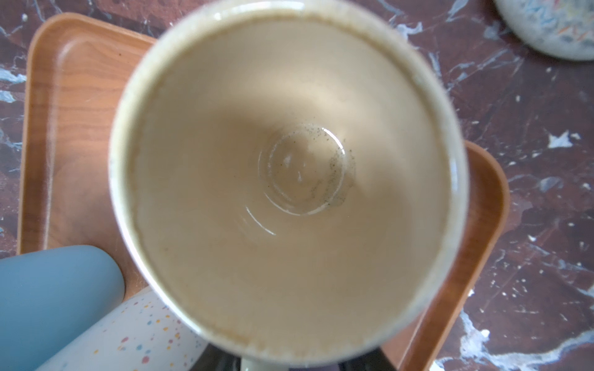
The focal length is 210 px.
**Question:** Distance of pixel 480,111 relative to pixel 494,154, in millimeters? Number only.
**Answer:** 26

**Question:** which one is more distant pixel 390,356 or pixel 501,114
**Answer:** pixel 390,356

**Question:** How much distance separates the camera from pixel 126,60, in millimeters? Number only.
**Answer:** 142

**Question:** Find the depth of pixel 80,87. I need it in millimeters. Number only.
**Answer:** 149

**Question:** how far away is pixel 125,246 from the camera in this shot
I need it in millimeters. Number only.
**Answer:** 164

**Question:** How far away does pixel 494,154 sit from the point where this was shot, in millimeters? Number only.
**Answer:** 124

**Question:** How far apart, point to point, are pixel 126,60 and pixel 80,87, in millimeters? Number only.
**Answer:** 41

